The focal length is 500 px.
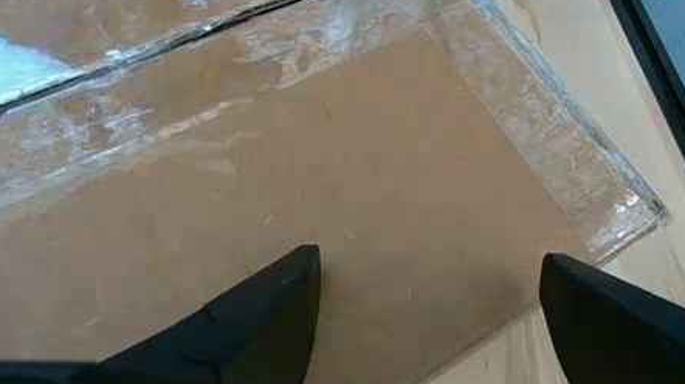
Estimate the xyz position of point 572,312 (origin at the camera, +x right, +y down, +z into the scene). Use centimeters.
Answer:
(3.8, 2.0, 8.1)

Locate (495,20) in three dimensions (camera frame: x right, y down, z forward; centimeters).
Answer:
(5.4, -6.1, 17.4)

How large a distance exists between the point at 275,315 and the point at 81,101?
11.0 centimetres

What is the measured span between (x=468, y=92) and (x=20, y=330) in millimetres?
139

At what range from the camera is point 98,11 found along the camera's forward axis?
6.51 inches

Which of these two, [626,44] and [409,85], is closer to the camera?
[409,85]

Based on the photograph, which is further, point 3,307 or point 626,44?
point 626,44

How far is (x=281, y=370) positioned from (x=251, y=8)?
127 mm

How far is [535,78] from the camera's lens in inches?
6.47

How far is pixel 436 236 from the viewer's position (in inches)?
5.47

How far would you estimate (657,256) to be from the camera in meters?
0.211

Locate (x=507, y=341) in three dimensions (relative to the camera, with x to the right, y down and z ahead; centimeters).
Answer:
(6.5, 5.9, 19.4)

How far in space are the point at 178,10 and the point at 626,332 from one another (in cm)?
15.8

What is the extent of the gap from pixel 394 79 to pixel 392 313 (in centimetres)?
7.4

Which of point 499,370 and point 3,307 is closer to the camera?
point 3,307

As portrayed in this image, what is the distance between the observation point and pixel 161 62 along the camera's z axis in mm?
158

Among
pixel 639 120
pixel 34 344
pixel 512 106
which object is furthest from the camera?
pixel 639 120

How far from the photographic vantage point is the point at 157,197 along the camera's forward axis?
0.460 feet

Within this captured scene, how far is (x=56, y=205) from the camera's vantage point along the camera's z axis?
13.7 centimetres

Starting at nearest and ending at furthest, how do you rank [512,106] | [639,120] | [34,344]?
[34,344] < [512,106] < [639,120]

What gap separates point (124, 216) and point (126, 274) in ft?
0.053

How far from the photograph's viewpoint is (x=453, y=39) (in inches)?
6.65

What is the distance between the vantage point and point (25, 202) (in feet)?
0.451
